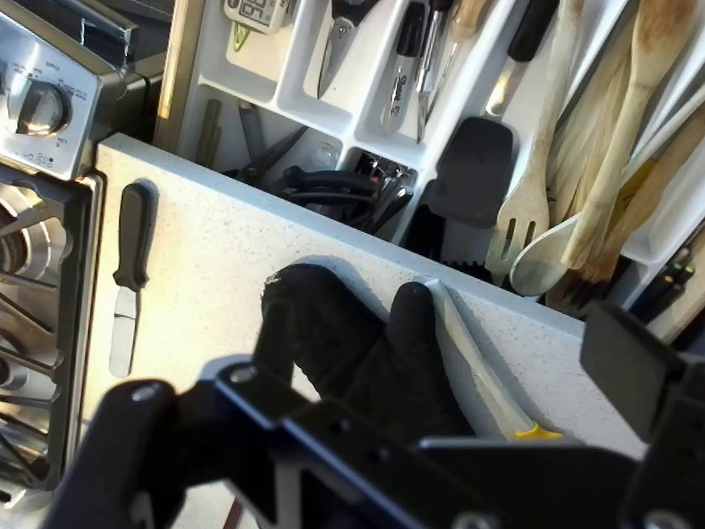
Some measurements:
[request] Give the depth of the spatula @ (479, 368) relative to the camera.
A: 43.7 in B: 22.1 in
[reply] B
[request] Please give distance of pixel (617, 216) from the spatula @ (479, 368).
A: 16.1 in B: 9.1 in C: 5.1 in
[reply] B
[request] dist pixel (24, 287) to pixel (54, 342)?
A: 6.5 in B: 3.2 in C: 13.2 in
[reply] B
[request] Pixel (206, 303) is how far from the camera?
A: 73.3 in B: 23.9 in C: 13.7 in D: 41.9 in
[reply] B
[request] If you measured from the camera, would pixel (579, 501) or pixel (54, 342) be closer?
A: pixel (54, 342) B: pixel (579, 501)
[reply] B
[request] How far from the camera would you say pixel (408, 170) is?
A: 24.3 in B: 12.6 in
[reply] A
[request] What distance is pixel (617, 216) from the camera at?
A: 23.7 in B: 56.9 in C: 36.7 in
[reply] A
